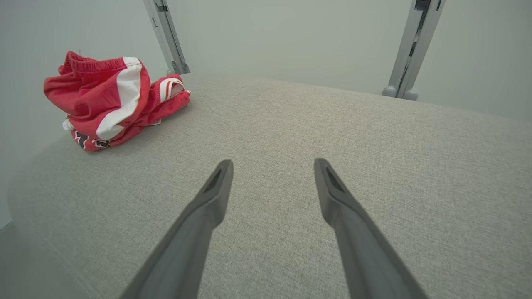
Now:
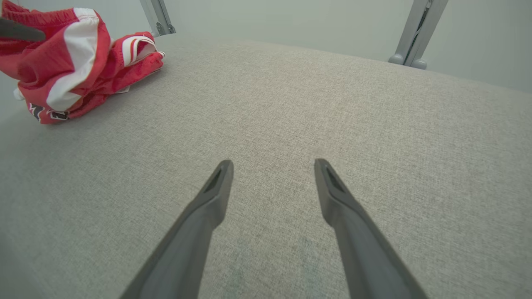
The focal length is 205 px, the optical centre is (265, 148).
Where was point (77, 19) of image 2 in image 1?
[125, 66]
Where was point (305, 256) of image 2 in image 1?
[321, 254]
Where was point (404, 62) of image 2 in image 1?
[396, 93]
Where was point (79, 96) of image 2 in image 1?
[122, 128]
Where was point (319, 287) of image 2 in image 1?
[334, 278]
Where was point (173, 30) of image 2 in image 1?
[186, 68]
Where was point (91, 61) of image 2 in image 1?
[136, 100]
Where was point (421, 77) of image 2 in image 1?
[409, 107]
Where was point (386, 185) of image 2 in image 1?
[383, 196]
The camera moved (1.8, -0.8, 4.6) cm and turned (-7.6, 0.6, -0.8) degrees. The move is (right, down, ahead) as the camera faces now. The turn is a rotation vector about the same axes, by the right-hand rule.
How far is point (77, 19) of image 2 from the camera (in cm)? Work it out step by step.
Same point in image 1: (125, 66)
Lens distortion: too large to triangulate
Depth by eye ≈ 24.1 cm
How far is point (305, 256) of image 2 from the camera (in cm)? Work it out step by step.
Same point in image 1: (321, 254)
Lens distortion: small
With the camera's turn undone = (321, 254) rotated by (7.6, -0.6, 0.8) degrees = (314, 222)
Parallax in y = 222 - 256 = -34 px
Pixels from centre = 222 - 148 = 74 px
Depth = (focal length * move down - pixels from centre * move ahead) / parallax = (205 * (-0.8) - 74 * 4.6) / (-34) = (-164 - 340.4) / (-34) = -504.4 / (-34) = 14.8 cm
